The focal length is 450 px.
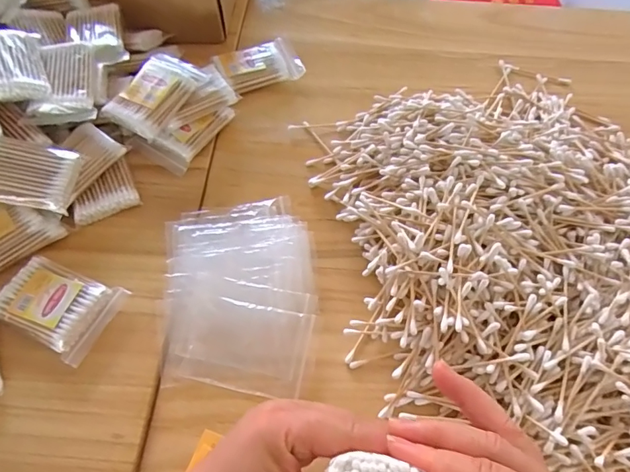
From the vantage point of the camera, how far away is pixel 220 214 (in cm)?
42.0

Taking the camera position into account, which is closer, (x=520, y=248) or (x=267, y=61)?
(x=520, y=248)

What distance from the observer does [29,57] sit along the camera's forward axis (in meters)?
0.400

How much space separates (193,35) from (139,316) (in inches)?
13.31

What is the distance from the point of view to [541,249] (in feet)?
1.188

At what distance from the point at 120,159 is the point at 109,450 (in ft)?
0.819

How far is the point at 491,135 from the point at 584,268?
13.7cm

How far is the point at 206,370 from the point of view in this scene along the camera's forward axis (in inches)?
13.60

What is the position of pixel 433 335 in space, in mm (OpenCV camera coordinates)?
(88, 74, 333)

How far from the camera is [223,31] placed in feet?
1.700

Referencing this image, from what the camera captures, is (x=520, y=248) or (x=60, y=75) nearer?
(x=520, y=248)

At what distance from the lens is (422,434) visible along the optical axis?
223 millimetres

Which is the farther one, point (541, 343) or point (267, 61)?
point (267, 61)

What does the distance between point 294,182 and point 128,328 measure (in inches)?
7.73

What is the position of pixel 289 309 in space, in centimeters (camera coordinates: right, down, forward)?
(-2.0, 5.7, 35.4)

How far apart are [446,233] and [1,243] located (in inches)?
14.06

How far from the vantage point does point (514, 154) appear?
1.298 ft

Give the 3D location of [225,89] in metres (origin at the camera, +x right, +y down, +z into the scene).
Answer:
(-0.088, -0.145, 0.445)

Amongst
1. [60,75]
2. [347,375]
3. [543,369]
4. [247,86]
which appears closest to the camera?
[543,369]

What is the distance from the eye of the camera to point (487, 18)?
1.821 feet

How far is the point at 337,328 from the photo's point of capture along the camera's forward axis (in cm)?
35.6

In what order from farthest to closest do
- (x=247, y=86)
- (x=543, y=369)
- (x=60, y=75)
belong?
1. (x=247, y=86)
2. (x=60, y=75)
3. (x=543, y=369)

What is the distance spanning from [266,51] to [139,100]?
0.153m
